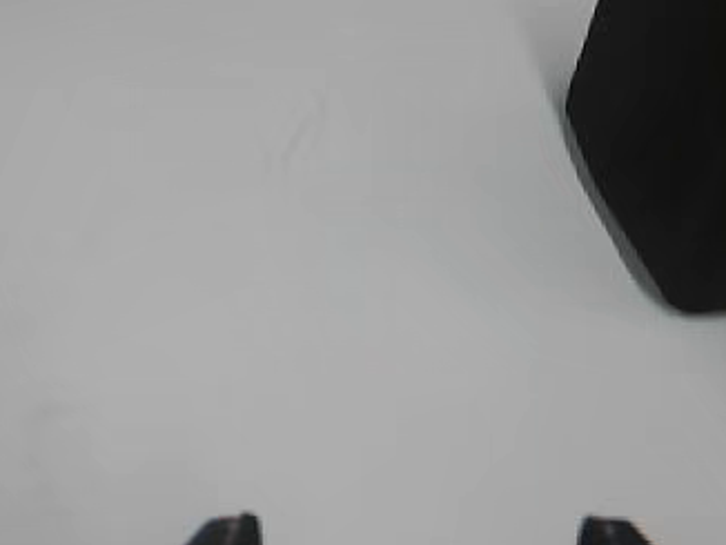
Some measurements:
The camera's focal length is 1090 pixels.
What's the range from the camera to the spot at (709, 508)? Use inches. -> It's roughly 13.0 in from the lens.
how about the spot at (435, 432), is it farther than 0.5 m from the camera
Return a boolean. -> False
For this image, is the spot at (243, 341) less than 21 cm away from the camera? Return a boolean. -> False
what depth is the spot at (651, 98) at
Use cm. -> Approximately 39.7 cm.
